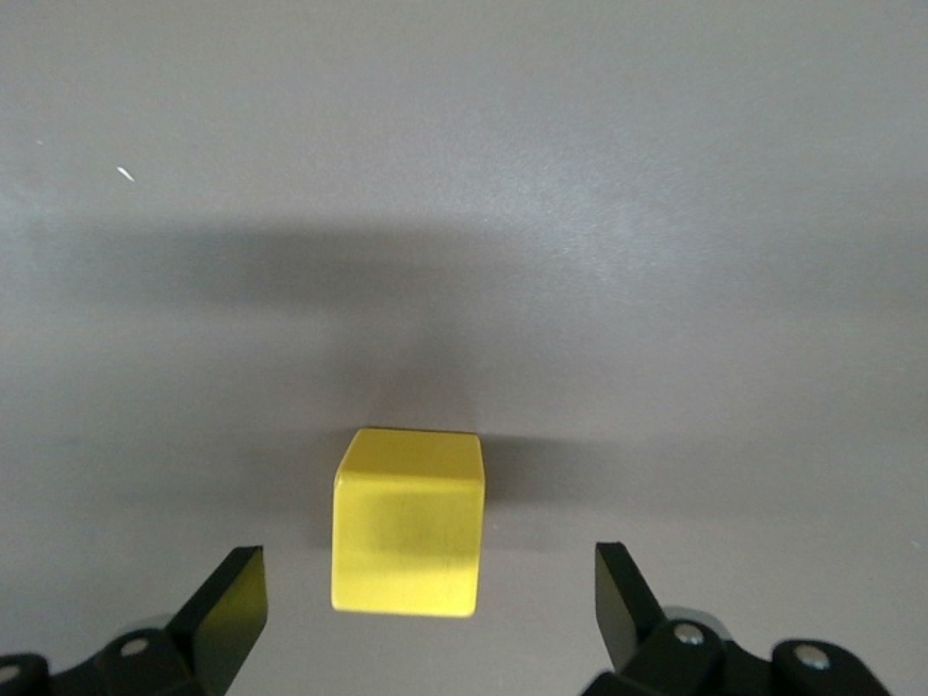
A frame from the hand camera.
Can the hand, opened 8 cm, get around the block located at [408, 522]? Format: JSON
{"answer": true}

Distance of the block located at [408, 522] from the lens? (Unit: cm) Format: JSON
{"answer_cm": 18.4}

